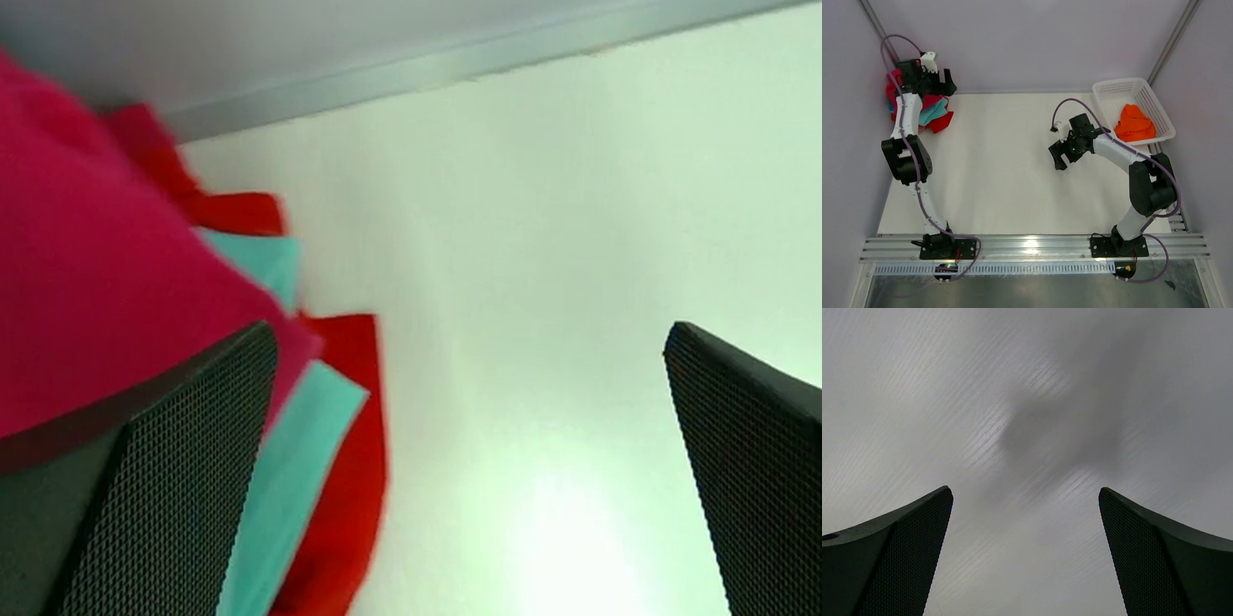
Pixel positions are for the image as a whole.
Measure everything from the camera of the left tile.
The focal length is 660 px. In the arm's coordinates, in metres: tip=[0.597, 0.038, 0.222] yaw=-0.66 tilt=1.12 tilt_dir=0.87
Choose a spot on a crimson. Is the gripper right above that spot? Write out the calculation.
Crimson: at (64, 291)
Spot straight below the gripper: (440, 389)
Gap right in the image: about -0.115 m
Gap up in the image: about 0.020 m
Image right, in the arm's axes = (cos(yaw), sin(yaw)) = (cos(-0.66), sin(-0.66)) = (0.790, -0.613)
Image up, in the arm's axes = (-sin(yaw), cos(yaw)) = (0.613, 0.790)
Move = gap right * image right + gap up * image up = -0.115 * (0.790, -0.613) + 0.020 * (0.613, 0.790) = (-0.079, 0.086) m
New position = tip + move = (0.597, 0.038) + (-0.079, 0.086) = (0.518, 0.124) m
Distance to move = sqrt((-0.079)^2 + 0.086^2) = 0.117 m
Lined up (within 0.02 m)? 0.117 >= 0.02, so no
